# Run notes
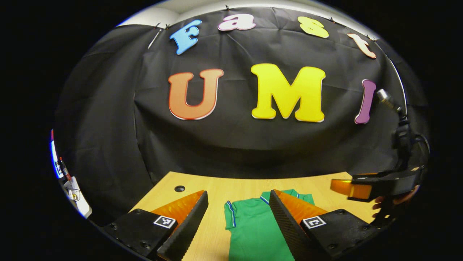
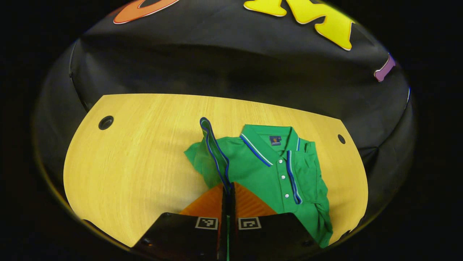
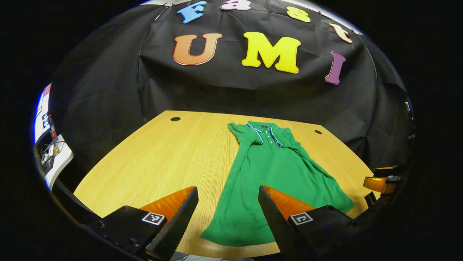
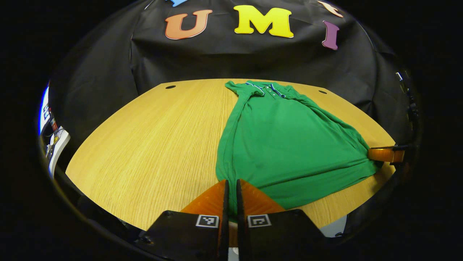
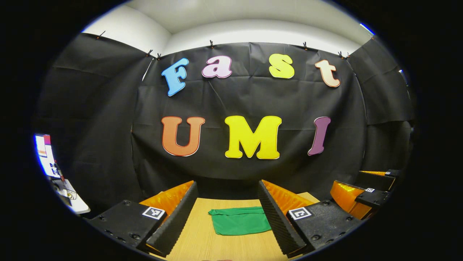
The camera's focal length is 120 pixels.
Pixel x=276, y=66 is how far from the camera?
approx. 62.2 centimeters
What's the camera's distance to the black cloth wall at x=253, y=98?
approx. 64.4 centimeters
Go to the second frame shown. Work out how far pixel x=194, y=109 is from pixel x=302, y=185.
approx. 30.3 centimeters
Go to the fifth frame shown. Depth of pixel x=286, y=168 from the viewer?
approx. 64.2 centimeters
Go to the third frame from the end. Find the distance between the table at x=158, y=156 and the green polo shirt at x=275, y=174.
approx. 37.3 centimeters
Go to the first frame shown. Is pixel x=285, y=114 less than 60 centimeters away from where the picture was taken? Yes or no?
yes
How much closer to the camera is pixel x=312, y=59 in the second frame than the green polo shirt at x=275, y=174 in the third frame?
11.4 centimeters
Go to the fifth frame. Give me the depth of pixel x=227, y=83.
approx. 65.9 centimeters
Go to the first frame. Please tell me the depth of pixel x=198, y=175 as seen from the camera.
approx. 58.1 centimeters
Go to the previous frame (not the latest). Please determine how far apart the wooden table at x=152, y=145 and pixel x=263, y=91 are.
approx. 38.4 centimeters
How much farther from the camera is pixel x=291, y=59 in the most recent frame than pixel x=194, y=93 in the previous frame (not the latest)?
22.2 centimeters
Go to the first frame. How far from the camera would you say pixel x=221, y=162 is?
approx. 54.3 centimeters
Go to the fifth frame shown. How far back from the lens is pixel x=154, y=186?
approx. 65.0 centimeters
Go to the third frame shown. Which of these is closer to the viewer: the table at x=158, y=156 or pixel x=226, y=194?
pixel x=226, y=194
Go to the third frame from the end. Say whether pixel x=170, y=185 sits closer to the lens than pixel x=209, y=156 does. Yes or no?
yes
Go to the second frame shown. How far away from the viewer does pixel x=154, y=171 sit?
approx. 16.0 centimeters
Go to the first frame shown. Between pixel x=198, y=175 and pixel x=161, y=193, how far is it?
approx. 24.5 centimeters
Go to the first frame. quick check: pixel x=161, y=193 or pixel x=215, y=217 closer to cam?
pixel x=215, y=217
